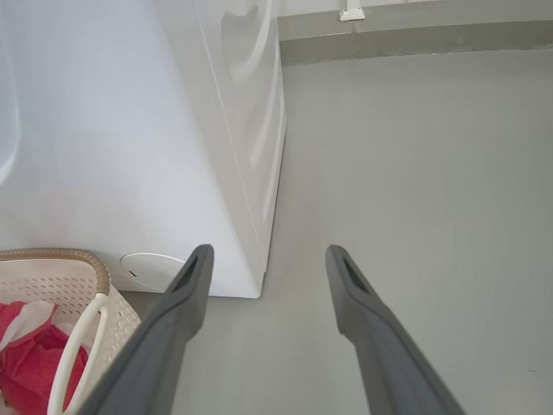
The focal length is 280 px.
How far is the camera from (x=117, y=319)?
289mm

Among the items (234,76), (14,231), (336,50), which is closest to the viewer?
(234,76)

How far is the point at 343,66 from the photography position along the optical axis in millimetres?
900

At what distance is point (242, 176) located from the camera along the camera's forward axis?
0.910ft

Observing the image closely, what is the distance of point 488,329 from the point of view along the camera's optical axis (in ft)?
1.166

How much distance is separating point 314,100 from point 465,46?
1.605 ft

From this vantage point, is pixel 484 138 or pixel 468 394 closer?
pixel 468 394

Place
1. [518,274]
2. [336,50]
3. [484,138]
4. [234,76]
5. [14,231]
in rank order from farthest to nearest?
[336,50] → [484,138] → [518,274] → [14,231] → [234,76]

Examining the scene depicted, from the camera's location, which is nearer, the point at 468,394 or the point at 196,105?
the point at 196,105

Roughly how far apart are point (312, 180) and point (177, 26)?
43.8 centimetres

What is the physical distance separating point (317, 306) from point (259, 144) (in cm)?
23.7

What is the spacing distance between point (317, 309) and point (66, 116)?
0.354 metres

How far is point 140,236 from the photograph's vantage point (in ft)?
0.935

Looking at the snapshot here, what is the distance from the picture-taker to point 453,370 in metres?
0.326

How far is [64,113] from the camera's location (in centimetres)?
18.1

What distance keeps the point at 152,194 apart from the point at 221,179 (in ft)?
0.203

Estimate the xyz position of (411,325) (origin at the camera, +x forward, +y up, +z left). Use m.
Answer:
(0.367, -0.155, -0.175)

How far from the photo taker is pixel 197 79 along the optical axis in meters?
0.178

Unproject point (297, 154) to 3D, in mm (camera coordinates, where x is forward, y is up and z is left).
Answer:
(628, 113, -43)

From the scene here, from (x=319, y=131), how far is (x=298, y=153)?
0.090 meters

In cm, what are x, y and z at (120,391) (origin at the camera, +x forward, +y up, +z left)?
(5.1, -3.7, 3.1)

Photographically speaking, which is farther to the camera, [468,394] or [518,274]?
[518,274]

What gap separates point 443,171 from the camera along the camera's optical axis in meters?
0.555
